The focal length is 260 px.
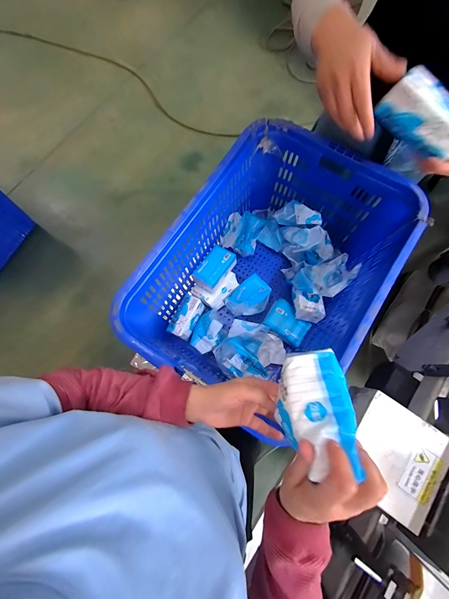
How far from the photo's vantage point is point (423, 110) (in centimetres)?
37.2

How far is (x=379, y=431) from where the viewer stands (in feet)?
1.41

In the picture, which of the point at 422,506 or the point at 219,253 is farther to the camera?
the point at 219,253

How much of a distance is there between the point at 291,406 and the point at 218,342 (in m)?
0.51

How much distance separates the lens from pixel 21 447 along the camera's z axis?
202 millimetres

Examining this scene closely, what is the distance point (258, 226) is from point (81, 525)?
81.5 cm

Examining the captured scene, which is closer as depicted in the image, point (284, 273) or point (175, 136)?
point (284, 273)

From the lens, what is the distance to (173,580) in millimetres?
209

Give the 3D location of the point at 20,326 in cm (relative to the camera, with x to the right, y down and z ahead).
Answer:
(-100.9, 13.4, 127.3)

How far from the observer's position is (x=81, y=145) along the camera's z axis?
151.5 cm

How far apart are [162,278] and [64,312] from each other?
91.3cm

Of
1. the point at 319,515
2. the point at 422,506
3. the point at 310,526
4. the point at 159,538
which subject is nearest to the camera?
the point at 159,538

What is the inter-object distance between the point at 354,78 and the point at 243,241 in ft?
1.77

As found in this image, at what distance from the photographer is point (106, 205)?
141.6cm

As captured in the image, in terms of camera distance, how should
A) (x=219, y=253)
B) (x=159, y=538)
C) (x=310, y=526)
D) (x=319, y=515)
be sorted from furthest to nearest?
(x=219, y=253) → (x=310, y=526) → (x=319, y=515) → (x=159, y=538)

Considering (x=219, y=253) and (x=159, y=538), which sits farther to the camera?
(x=219, y=253)

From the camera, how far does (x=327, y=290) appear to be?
2.427ft

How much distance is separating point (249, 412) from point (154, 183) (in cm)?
140.1

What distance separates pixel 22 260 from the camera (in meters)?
1.40

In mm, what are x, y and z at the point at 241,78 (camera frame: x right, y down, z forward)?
(116, -1461, 1703)

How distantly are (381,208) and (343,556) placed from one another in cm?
76.3

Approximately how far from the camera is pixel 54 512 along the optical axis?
0.605 ft

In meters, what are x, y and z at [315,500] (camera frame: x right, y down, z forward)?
(0.088, 0.194, 0.248)
